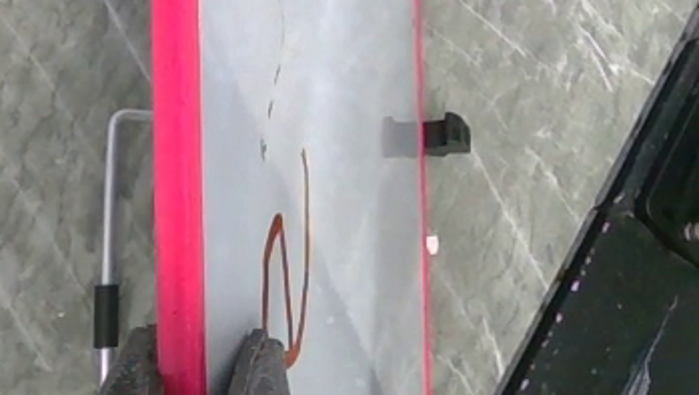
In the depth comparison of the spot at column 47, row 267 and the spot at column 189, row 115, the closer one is the spot at column 189, row 115.
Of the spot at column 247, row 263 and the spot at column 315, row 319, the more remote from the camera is the spot at column 315, row 319.
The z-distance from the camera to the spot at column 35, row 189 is 0.345 metres.
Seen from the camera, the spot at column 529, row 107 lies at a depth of 0.472 metres.
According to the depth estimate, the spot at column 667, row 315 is 0.500 metres from the camera.
